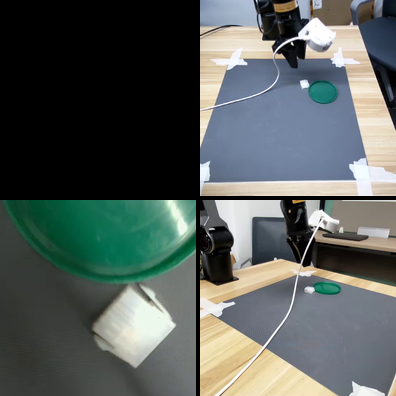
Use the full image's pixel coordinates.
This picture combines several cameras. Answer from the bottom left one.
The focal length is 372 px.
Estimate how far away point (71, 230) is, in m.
0.143
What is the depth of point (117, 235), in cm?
14.4
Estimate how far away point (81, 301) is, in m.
0.156
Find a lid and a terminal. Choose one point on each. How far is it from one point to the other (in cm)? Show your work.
Lid: at (112, 237), depth ~ 14.4 cm
Terminal: at (134, 326), depth ~ 15.1 cm
Gap in the image plane ~ 3.5 cm
Depth gap = 15.1 - 14.4 = 0.7 cm
Straight-line distance = sqrt(gap in the image plane**2 + depth gap**2) = sqrt(3.5**2 + 0.7**2) = 3.6 cm
